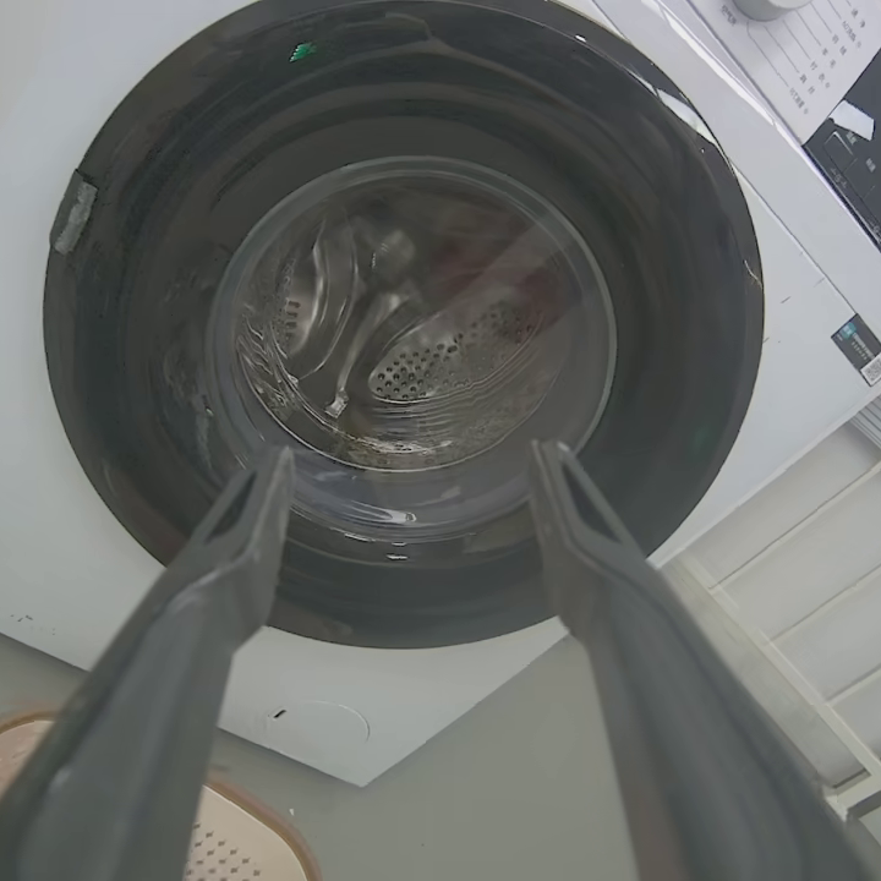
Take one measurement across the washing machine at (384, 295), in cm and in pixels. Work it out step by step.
True size ≈ 62.3 cm
Opposite edges: (4, 125), (778, 472)
Size in the image = sqrt((778 - 4)^2 + (472 - 125)^2) = 848 px
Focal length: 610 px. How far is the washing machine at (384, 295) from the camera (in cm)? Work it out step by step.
Depth = focal length * true size / size in the image = 610 * 62.3 / 848 = 44.8 cm
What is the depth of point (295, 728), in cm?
65.9
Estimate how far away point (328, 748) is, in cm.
67.7
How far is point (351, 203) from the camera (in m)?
0.416
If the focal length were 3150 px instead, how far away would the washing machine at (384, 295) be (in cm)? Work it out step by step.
Depth = focal length * true size / size in the image = 3150 * 62.3 / 848 = 231.4 cm
